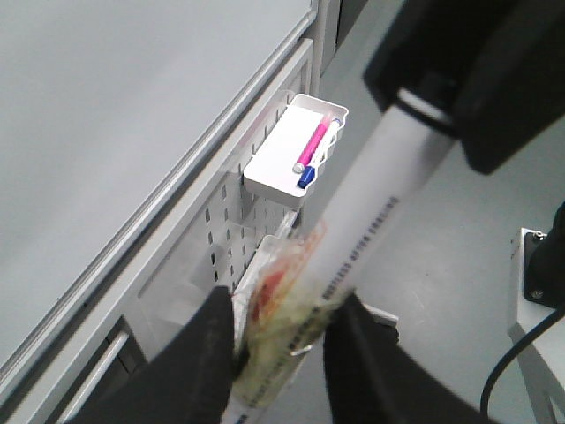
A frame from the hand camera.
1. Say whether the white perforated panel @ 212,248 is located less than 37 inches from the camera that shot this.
yes
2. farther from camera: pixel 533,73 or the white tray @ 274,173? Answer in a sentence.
In this photo, of pixel 533,73 and the white tray @ 274,173, the more distant one is the white tray @ 274,173.
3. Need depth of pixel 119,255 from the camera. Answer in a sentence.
The scene depth at pixel 119,255 is 12.4 inches.
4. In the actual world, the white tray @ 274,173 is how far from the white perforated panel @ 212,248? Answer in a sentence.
The straight-line distance between the white tray @ 274,173 and the white perforated panel @ 212,248 is 4.7 inches.
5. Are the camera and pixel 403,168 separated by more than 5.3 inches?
no
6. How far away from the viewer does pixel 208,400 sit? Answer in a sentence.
Relative to the camera, pixel 208,400 sits at a depth of 2.9 inches.
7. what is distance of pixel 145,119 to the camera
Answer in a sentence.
In camera coordinates, pixel 145,119 has a depth of 11.7 inches.
